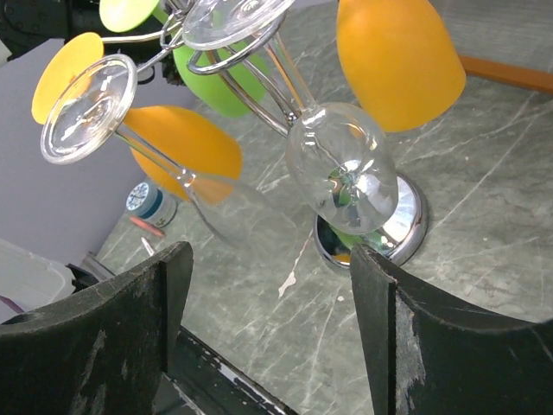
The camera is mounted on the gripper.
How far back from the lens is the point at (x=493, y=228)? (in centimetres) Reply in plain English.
38.5 cm from the camera.

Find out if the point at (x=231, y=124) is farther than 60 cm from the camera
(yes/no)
Yes.

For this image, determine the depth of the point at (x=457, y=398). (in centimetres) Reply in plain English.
Looks like 6.1 cm.

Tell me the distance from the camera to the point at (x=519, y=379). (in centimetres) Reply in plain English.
Maybe 4.7 cm.

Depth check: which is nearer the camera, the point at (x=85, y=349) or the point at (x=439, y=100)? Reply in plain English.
Should be the point at (x=85, y=349).

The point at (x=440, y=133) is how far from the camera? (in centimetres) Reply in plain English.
About 47.9 cm from the camera.

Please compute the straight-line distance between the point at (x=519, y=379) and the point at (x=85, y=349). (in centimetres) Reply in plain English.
Best guess: 7.2 cm.

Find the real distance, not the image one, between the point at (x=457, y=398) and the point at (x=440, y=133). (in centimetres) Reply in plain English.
roughly 47.4 cm

